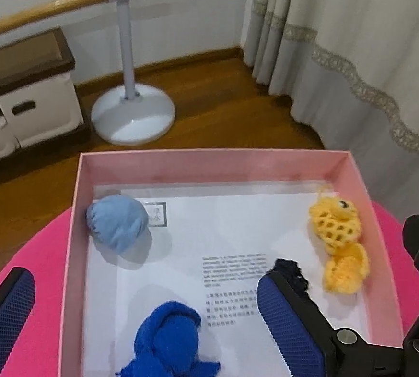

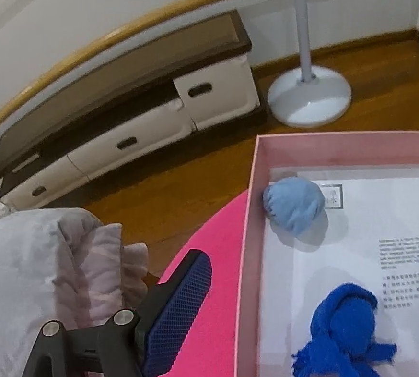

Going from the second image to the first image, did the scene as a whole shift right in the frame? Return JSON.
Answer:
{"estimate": "no"}
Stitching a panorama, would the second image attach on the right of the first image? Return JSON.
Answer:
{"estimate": "no"}
